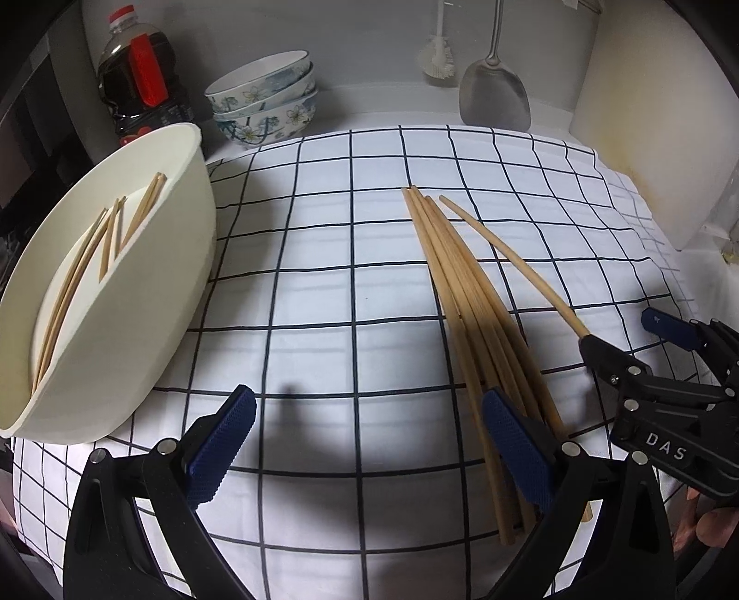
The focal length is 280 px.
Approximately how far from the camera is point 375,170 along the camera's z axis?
21.3 centimetres

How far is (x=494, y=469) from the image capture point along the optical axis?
0.105 meters

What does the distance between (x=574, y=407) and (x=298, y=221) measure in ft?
0.696

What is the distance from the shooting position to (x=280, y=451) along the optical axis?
0.115 metres

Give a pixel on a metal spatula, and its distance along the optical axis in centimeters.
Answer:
[494, 99], 21.9 centimeters

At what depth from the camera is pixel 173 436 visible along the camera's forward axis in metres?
0.115

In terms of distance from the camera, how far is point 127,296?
84 mm

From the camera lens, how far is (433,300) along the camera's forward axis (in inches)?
6.05

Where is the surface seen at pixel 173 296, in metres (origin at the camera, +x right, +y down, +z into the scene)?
(-0.098, -0.006, 0.117)

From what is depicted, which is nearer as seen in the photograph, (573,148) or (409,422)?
(409,422)

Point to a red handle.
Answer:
(149, 72)

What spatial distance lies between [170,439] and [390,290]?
129 mm

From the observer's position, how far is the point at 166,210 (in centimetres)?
9.6

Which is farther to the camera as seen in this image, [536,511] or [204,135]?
[204,135]

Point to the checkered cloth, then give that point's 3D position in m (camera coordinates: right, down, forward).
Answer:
[324, 286], at (-0.026, -0.013, 0.161)

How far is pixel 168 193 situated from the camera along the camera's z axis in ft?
0.309

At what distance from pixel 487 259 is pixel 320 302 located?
0.351ft

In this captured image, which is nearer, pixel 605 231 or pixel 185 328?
pixel 185 328

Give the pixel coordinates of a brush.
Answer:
[437, 58]

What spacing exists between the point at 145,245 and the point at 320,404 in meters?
0.107

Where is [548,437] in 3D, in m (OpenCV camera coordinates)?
(0.056, 0.041, 0.070)
